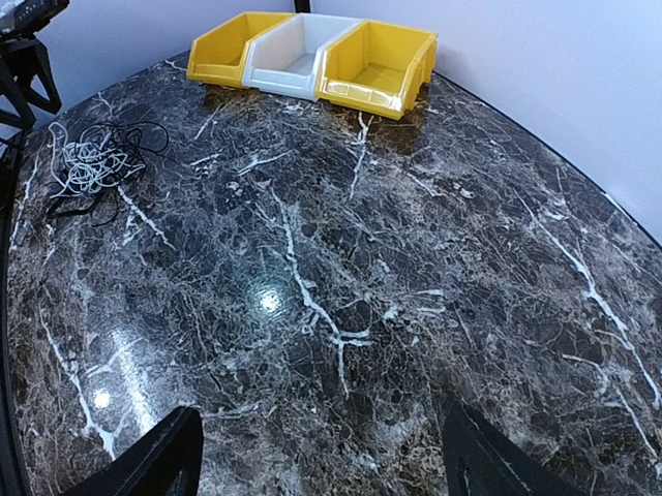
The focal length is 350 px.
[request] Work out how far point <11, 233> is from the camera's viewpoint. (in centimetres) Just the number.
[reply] 38.6
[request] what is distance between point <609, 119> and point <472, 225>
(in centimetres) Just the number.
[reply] 24.9
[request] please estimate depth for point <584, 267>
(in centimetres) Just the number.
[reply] 29.2
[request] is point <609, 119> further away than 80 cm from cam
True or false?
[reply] false
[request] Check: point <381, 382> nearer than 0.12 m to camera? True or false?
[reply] false
